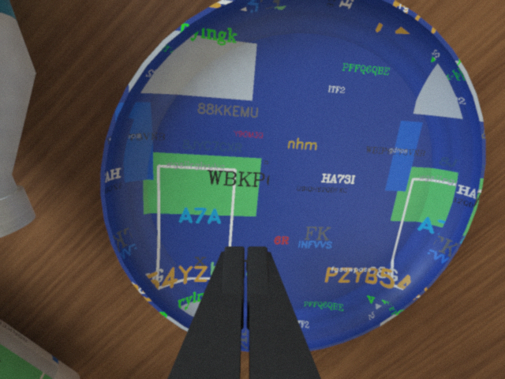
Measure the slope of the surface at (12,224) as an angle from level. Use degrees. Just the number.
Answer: 60
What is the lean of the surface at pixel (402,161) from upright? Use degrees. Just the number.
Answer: 90
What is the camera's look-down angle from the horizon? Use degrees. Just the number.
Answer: 70
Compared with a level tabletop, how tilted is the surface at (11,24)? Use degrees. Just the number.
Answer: 82
